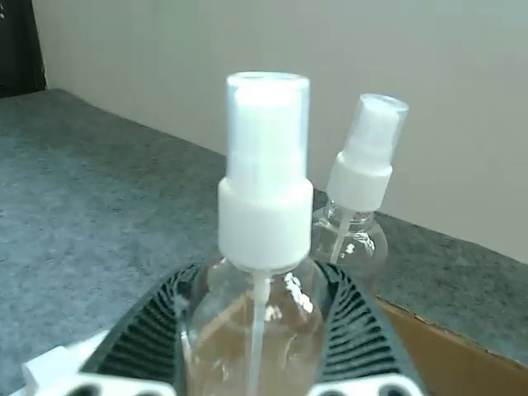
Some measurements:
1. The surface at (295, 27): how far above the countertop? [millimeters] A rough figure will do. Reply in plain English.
It's 144 millimeters up.
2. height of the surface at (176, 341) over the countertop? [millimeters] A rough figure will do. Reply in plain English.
Its height is 102 millimeters.
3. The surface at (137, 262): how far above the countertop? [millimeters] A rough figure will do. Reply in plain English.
It's 0 millimeters up.
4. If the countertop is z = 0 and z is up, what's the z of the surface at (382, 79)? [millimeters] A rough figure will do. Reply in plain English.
It's 116 millimeters up.
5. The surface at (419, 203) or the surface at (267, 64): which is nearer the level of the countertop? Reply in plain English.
It's the surface at (419, 203).
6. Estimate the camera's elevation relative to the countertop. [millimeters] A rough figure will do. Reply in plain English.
It's 179 millimeters up.
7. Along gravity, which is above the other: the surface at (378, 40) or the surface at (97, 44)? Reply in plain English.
The surface at (378, 40) is higher.
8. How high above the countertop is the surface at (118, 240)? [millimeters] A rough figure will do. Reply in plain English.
Its height is 0 millimeters.
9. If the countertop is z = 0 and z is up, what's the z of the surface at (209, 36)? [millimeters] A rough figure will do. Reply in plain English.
It's 122 millimeters up.
